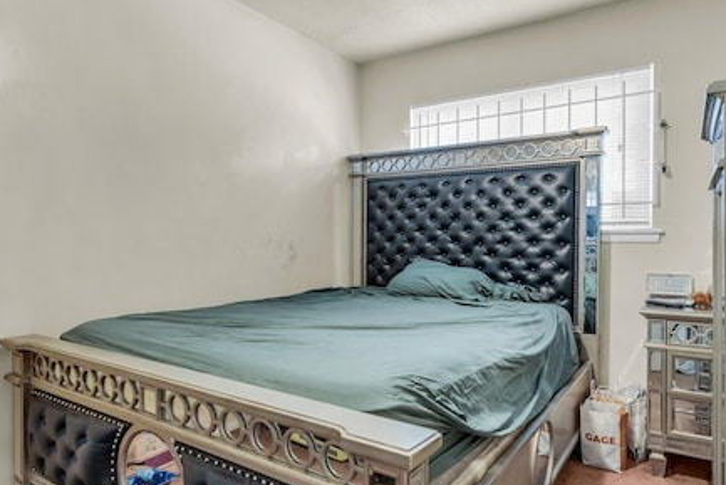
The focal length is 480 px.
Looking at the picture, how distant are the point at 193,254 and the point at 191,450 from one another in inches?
61.2

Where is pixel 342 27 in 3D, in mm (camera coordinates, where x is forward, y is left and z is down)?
(3293, 135, -1450)

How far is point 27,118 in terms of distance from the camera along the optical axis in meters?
2.04

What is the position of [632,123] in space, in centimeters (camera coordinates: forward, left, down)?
(290, -163, -72)

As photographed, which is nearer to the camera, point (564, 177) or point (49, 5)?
point (49, 5)

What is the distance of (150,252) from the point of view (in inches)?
97.2

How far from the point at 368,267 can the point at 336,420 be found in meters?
2.68

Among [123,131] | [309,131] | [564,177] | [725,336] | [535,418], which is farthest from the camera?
[309,131]

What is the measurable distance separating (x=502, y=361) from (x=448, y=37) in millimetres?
2607

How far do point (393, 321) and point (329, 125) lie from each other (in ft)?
6.54

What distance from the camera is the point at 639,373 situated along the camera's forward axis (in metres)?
2.79

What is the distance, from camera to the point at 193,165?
8.82ft

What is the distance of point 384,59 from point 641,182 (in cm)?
210

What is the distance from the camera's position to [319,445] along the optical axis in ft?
3.37

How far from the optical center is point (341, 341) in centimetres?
172

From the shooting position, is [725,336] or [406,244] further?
[406,244]

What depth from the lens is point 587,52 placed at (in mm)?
2997

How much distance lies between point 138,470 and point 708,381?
2.59 metres

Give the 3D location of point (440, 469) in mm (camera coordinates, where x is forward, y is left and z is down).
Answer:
(1160, -187, 549)

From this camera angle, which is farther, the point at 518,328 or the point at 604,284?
the point at 604,284

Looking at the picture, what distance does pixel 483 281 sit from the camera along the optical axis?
2.96m

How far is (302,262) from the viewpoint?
340cm

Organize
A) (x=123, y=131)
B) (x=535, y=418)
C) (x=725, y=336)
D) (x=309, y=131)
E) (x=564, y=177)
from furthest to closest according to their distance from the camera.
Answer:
(x=309, y=131) > (x=564, y=177) > (x=123, y=131) > (x=535, y=418) > (x=725, y=336)
